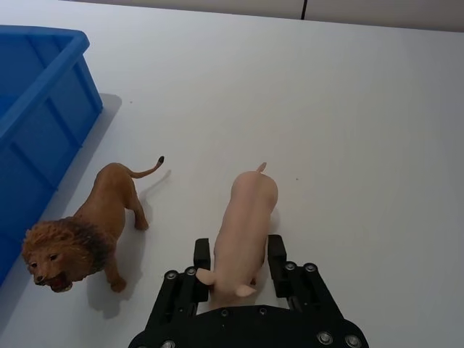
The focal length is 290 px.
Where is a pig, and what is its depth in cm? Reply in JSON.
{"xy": [248, 206], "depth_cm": 17.2}
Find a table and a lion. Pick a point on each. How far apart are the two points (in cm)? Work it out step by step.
Table: at (362, 130), depth: about 27.0 cm
Lion: at (98, 221), depth: about 15.5 cm
Gap in the image plane: about 20.9 cm
Depth gap = 27.0 - 15.5 = 11.5 cm
Total distance = sqrt(gap in the image plane^2 + depth gap^2) = sqrt(20.9^2 + 11.5^2) = 23.9 cm
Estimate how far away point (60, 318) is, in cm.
17.2
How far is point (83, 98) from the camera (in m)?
0.256
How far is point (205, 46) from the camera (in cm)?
36.1
